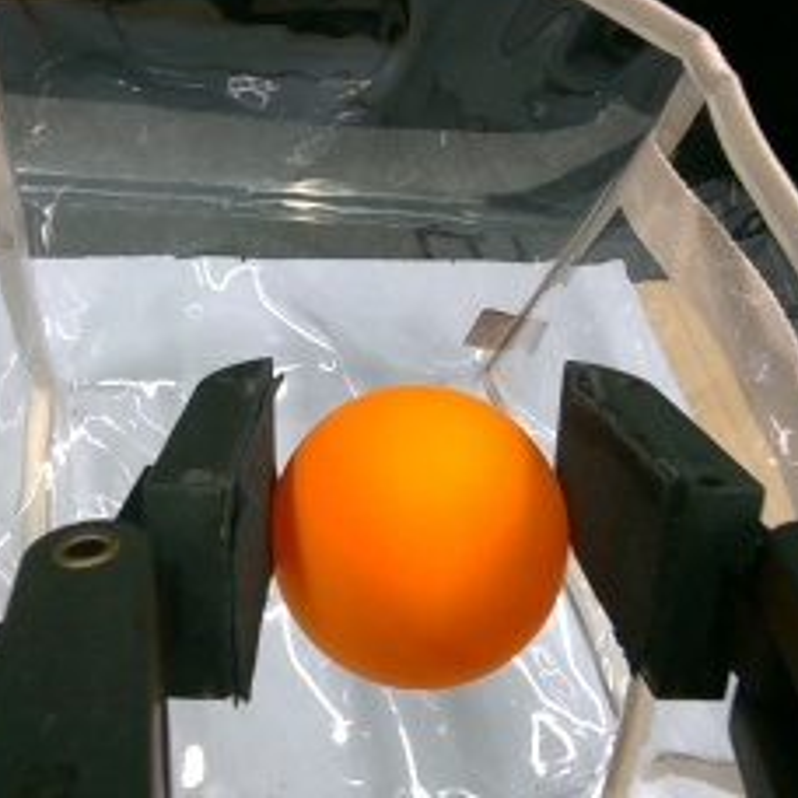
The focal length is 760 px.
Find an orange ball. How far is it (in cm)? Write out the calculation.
Location: (421, 519)
Endpoints: (420, 386), (420, 687)
Apparent size = 687 - 386 = 301 px
Actual size ≈ 3.6 cm
Distance = focal length * actual size / apparent size = 760 * 3.6 / 301 = 9.1 cm
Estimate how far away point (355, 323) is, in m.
0.404
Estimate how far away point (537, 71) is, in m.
0.275
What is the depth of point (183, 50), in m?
0.245
